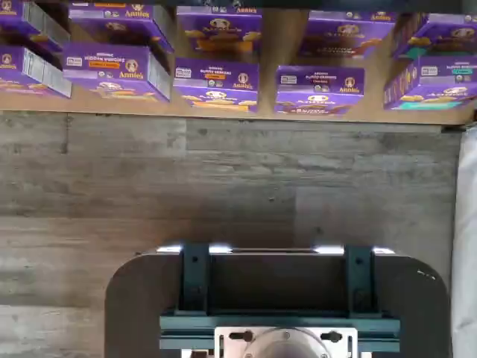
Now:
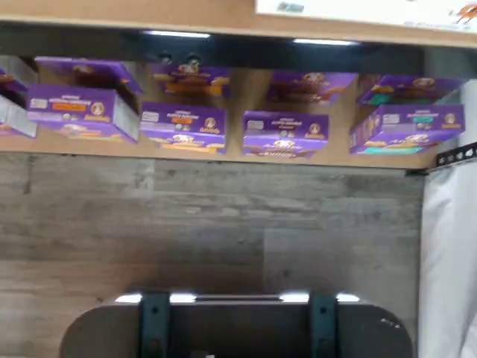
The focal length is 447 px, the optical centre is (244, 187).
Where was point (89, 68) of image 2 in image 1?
[122, 26]
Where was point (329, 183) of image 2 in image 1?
[362, 141]
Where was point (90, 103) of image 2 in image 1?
[124, 60]
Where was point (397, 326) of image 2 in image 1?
[433, 277]
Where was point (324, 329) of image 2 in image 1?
[359, 280]
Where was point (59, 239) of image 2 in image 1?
[97, 197]
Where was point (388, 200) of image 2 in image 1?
[423, 157]
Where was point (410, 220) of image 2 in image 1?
[445, 177]
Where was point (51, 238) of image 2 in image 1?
[90, 196]
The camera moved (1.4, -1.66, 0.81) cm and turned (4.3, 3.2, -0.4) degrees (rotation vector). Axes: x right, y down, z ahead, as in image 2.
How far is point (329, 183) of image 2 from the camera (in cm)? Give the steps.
In image 1: (362, 141)
Lens distortion: small
With the camera's turn undone = (362, 141) rotated by (-4.3, -3.2, 0.4) degrees = (335, 176)
Disparity in y = 176 - 183 = -7 px, too small to triangulate
Depth ≈ 100.8 cm
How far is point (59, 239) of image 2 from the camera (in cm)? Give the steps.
In image 1: (97, 197)
Lens distortion: small
With the camera's turn undone = (97, 197) rotated by (-4.3, -3.2, 0.4) degrees = (68, 230)
Disparity in x = 68 - 59 = 9 px, too small to triangulate
Depth ≈ 98.4 cm
